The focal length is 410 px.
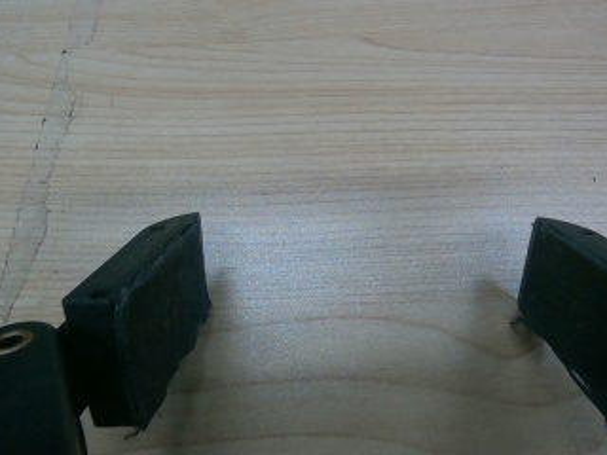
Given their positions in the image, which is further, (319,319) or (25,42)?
(25,42)

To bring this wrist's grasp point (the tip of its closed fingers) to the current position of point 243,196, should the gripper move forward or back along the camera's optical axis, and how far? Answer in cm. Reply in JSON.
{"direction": "forward", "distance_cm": 2.7}

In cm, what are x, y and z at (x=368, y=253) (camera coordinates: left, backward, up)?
(-2.1, -12.9, -0.8)

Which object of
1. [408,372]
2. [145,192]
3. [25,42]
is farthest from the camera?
[25,42]

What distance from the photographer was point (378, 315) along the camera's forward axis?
0.121 metres

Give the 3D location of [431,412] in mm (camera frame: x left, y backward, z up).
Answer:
(-35, -109, -50)

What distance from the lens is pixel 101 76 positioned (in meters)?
0.164

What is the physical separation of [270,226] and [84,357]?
0.075 m

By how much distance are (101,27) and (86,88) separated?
3.4 cm

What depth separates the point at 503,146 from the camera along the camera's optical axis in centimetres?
14.5

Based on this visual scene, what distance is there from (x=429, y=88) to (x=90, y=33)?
141mm

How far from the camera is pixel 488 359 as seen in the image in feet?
0.376

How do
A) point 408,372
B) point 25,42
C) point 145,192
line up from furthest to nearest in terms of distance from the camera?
point 25,42, point 145,192, point 408,372

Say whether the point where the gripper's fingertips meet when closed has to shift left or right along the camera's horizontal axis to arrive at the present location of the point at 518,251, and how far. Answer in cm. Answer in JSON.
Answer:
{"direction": "right", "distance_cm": 5.3}

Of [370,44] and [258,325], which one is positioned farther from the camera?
[370,44]

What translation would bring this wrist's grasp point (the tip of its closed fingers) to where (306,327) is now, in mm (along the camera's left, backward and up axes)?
(15, -8, -22)

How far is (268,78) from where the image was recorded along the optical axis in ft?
0.525

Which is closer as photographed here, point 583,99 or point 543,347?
point 543,347

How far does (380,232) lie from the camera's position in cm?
13.2

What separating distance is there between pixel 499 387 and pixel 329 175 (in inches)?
3.28

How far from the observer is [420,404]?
0.361 feet

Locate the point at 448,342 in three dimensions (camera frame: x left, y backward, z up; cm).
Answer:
(-4.2, -11.7, -3.3)

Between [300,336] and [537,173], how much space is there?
0.325ft

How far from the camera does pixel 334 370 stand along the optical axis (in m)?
0.115

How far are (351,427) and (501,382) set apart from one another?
0.144ft

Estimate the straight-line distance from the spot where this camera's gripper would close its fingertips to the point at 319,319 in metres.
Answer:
0.024

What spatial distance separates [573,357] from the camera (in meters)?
0.082
